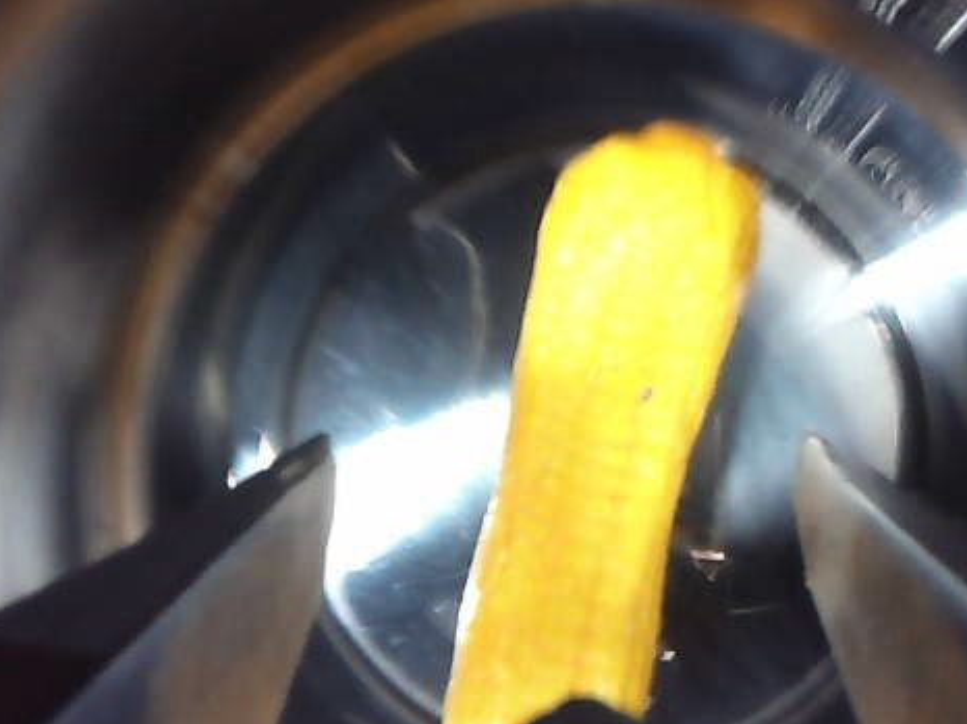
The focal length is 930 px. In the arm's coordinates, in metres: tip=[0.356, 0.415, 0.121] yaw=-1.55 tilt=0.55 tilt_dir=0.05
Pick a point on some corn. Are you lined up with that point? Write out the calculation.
Corn: at (613, 444)
Where the gripper would land: (569, 456)
Error right in the picture ≈ 0.007 m
Error up in the picture ≈ 0.002 m
Picture right, in the arm's axes = (cos(yaw), sin(yaw)) = (cos(-1.55), sin(-1.55)) = (0.021, -1.000)
Picture up, in the arm's axes = (-sin(yaw), cos(yaw)) = (1.000, 0.021)
Move = error right × picture right + error up × picture up = 0.007 × (0.021, -1.000) + 0.002 × (1.000, 0.021) = (0.002, -0.007) m
Goal = tip + move = (0.356, 0.415) + (0.002, -0.007) = (0.358, 0.408) m
Length of the move = √(0.002² + (-0.007)²) = 0.007 m
Lined up (within 0.02 m)? 0.007 < 0.02, so yes
